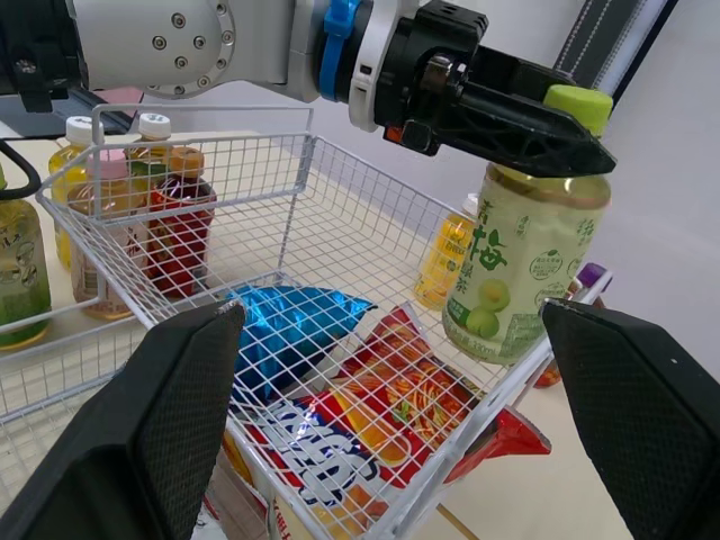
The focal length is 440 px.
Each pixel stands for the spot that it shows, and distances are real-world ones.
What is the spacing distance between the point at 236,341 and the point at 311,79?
15.7cm

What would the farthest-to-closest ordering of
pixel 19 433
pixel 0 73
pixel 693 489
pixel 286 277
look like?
pixel 286 277
pixel 19 433
pixel 0 73
pixel 693 489

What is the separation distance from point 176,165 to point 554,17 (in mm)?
595

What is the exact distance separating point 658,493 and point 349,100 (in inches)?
7.05

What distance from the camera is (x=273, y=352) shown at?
1.021 ft

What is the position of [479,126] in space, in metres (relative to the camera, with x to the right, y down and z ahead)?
(0.047, -0.059, 0.176)

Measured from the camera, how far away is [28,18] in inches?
6.48

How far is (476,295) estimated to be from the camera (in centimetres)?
23.2

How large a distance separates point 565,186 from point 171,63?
0.178 m

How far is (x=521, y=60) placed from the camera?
8.19 inches

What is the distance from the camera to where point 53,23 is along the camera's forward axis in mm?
168

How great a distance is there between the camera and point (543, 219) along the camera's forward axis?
0.638 feet

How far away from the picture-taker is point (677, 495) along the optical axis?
0.062 metres

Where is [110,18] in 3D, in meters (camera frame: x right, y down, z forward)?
(-0.098, -0.099, 0.169)

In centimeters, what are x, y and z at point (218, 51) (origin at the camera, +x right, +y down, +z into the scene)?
(-6.4, -9.9, 19.5)

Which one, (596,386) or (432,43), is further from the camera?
(432,43)

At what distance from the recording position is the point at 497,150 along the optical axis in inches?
6.99

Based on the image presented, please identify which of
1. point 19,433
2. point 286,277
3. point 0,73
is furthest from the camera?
point 286,277

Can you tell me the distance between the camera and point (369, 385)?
1.017 ft

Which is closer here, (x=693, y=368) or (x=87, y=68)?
(x=693, y=368)

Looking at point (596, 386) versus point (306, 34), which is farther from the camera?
point (306, 34)

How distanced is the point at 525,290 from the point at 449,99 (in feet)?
0.327

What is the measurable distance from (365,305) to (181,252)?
0.187 metres
